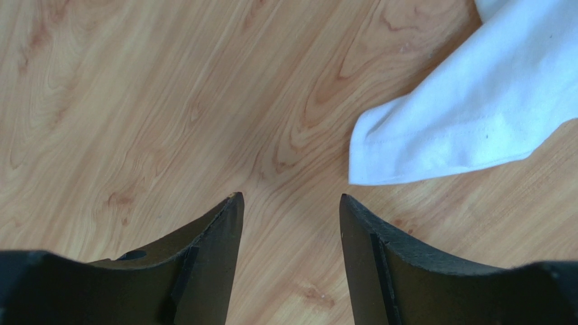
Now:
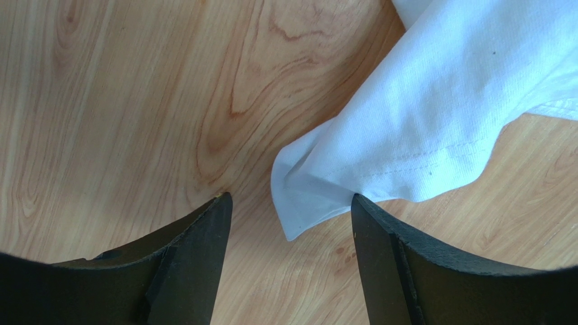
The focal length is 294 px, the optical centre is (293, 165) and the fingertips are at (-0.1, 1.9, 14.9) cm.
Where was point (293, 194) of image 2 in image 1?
[369, 150]
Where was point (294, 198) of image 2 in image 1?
[369, 153]
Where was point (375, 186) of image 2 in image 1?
[435, 150]
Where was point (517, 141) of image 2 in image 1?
out of view
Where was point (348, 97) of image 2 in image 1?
[424, 77]
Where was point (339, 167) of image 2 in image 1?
[409, 132]
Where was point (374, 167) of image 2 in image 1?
[438, 130]
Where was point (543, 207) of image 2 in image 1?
out of view
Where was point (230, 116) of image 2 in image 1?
[337, 78]
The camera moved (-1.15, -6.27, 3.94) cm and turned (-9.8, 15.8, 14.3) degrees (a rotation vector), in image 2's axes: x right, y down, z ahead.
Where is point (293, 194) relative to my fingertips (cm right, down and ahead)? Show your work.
In image 1: (369, 150)
Lens distortion: small
Corrected for the turn = (369, 150) rotated by (9.8, -15.8, -14.3) degrees = (276, 92)
Disparity in y = 92 − 194 = -102 px
Pixels from centre = 92 − 165 = -73 px
Depth = (focal length × move down − pixels from centre × move ahead) / disparity = (294 × (-6.27) − (-73) × 3.94) / (-102) = (-1843.38 − (-287.62)) / (-102) = -1555.76 / (-102) = 15.3 cm
Right of the camera = (x − centre x) × depth / focal length = (293 − 293) × 15.3 / 294 = 0.0 cm
Down from the camera = (y − centre y) × depth / focal length = (194 − 165) × 15.3 / 294 = 1.5 cm
From the fingertips = (right, down, depth) − fingertips = (0.0, 1.5, 15.3) − (-0.1, 1.9, 14.9) = (0.1, -0.4, 0.4) cm
Between the fingers? yes
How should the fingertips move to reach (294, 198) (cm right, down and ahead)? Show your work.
In image 1: (369, 153)
Lens distortion: small
Corrected for the turn = (369, 153) rotated by (9.8, -15.8, -14.3) degrees = (276, 95)
Disparity in y = 95 − 198 = -103 px
Pixels from centre = 95 − 165 = -70 px
Depth = (focal length × move down − pixels from centre × move ahead) / disparity = (294 × (-6.27) − (-70) × 3.94) / (-103) = (-1843.38 − (-275.8)) / (-103) = -1567.58 / (-103) = 15.2 cm
Right of the camera = (x − centre x) × depth / focal length = (294 − 293) × 15.2 / 294 = 0.1 cm
Down from the camera = (y − centre y) × depth / focal length = (198 − 165) × 15.2 / 294 = 1.7 cm
From the fingertips = (right, down, depth) − fingertips = (0.1, 1.7, 15.2) − (-0.1, 1.9, 14.9) = (0.2, -0.2, 0.3) cm
Between the fingers? yes
